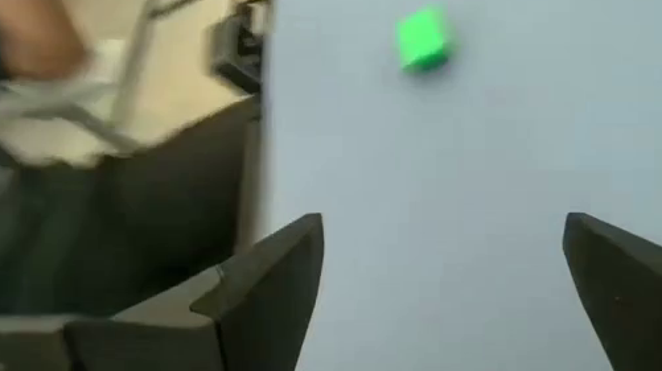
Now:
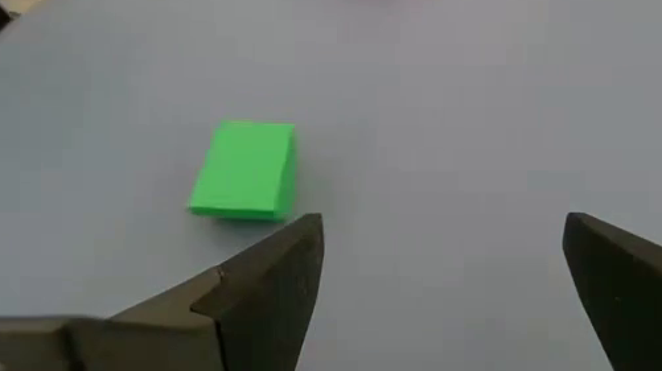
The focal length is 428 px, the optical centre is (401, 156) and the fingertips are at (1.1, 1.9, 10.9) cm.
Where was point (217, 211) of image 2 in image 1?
[414, 63]
